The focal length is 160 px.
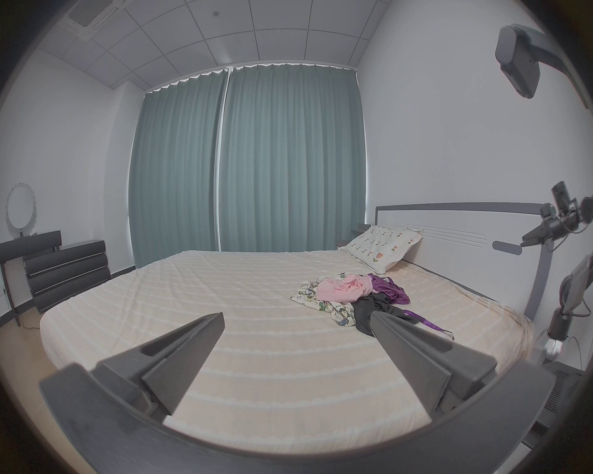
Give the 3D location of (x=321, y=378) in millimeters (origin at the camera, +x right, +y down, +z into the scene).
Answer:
(60, 328, 292)

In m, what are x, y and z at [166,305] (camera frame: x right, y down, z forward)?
(-0.549, 0.288, 0.531)

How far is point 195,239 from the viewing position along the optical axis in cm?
182.1

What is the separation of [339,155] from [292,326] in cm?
187.8

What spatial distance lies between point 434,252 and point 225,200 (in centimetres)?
202.2

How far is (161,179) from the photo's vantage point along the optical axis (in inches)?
66.48

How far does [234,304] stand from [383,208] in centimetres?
146.1

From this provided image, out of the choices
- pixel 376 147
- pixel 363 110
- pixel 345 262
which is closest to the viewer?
pixel 345 262

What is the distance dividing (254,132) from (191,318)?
6.429 feet

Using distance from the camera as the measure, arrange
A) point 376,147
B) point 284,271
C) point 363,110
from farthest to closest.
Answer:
point 363,110, point 376,147, point 284,271

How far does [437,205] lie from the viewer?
0.78 metres

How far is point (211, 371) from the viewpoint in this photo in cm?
28.8

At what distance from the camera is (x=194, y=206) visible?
5.790 ft

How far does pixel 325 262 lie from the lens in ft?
3.97

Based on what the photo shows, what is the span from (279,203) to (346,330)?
5.113ft

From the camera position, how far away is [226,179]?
174.2 centimetres

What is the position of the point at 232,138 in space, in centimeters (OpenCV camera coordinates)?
(-77.0, -119.5, 167.0)

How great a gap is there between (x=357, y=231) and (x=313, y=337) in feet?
5.19

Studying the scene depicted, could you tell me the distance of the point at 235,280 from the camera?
2.784ft

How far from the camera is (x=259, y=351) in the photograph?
1.245ft

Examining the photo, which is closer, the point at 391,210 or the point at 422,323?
the point at 422,323

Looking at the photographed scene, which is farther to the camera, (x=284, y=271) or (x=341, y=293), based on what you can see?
(x=284, y=271)
